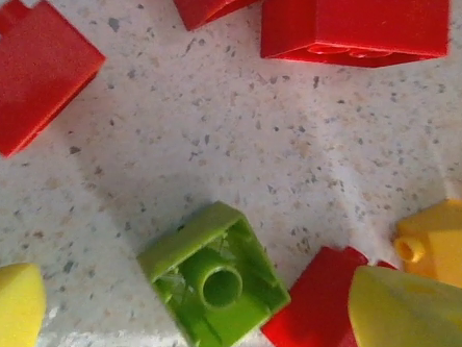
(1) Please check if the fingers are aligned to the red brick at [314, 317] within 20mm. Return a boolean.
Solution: False
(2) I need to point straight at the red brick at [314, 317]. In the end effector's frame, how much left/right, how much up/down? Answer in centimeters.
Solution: 3.8cm right; 3.5cm down.
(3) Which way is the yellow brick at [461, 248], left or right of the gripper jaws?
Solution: Right.
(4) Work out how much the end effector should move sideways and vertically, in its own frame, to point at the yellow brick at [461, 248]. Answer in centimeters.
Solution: 9.2cm right; 2.5cm down.
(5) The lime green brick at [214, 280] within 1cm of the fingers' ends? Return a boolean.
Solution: False
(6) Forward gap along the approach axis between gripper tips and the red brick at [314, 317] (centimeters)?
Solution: 2.0cm.
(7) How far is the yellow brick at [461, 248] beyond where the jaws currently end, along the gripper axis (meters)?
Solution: 0.040m.
